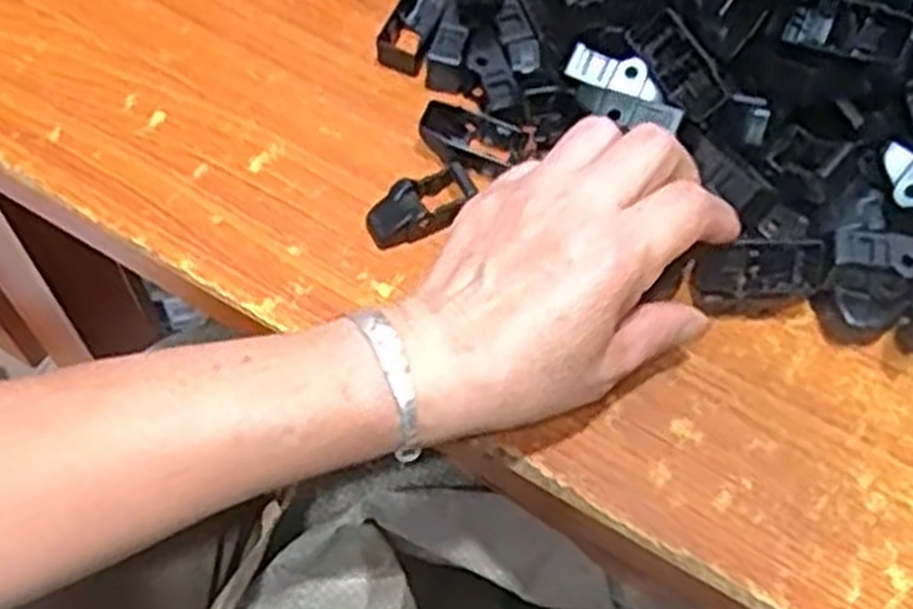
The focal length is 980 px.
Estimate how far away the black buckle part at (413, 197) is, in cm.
44.3
